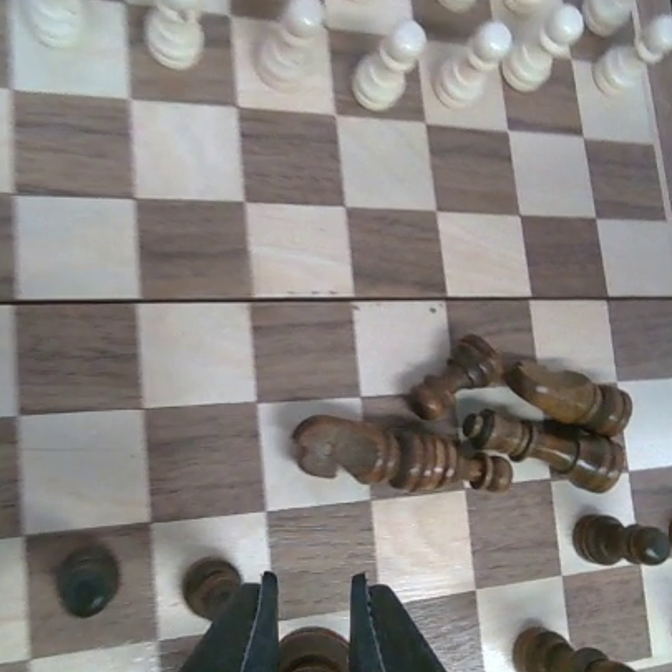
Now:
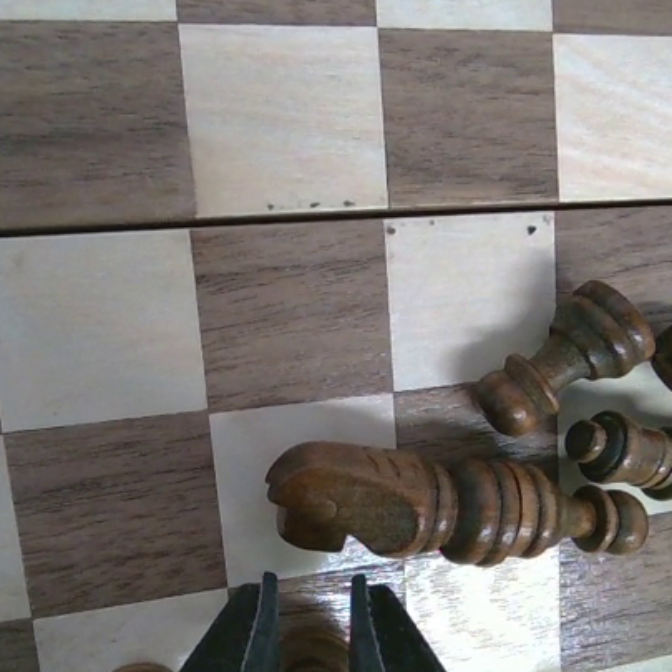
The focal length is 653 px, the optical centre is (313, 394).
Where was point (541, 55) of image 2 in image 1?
[431, 222]
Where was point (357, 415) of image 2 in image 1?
[341, 408]
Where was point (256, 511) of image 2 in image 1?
[283, 463]
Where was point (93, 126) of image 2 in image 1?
[201, 250]
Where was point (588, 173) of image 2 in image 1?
[462, 281]
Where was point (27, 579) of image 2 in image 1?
[150, 497]
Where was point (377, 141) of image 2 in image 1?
[347, 262]
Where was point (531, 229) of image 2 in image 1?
[433, 310]
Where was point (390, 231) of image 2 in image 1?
[355, 308]
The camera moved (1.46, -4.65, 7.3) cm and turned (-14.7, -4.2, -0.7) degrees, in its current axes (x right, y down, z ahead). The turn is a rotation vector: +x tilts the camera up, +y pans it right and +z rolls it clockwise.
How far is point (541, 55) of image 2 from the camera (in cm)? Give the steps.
In image 1: (431, 222)
Lens distortion: small
Without the rotation = (431, 222) rotated by (14.7, 4.2, 0.7) degrees = (501, 22)
Shift in x = 501 - 541 = -40 px
Pixels from centre = 501 - 313 = 188 px
Depth = (focal length × move right - pixels from centre × move ahead) / shift = (653 × 1.46 - 188 × 7.3) / (-40) = (953.38 - 1372.4) / (-40) = -419.02 / (-40) = 10.5 cm
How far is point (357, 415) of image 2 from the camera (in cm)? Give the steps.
In image 1: (341, 408)
Lens distortion: small
Without the rotation = (341, 408) rotated by (14.7, 4.2, 0.7) degrees = (392, 238)
Shift in y = 238 - 415 = -177 px
Pixels from centre = 238 - 394 = -156 px
Depth = (focal length × move down - pixels from centre × move ahead) / shift = (653 × (-4.65) - (-156) × 7.3) / (-177) = (-3036.45 - (-1138.8)) / (-177) = -1897.65 / (-177) = 10.7 cm
